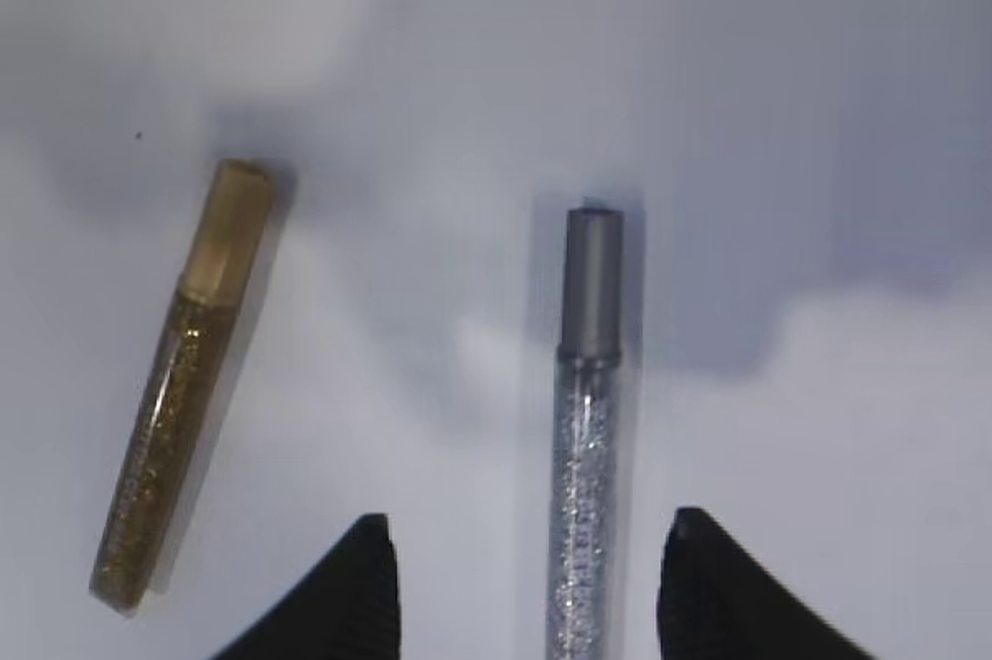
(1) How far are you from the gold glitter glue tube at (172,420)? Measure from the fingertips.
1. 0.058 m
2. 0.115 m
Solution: 2.
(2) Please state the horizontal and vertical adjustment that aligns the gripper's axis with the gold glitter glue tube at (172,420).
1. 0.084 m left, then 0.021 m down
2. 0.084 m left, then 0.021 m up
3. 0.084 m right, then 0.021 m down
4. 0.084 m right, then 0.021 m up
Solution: 1.
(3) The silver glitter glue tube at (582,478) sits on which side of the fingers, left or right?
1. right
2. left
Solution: 1.
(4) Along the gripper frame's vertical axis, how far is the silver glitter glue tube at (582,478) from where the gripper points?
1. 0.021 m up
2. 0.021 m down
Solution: 2.
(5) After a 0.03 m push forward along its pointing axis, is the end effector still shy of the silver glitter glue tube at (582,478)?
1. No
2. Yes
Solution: 2.
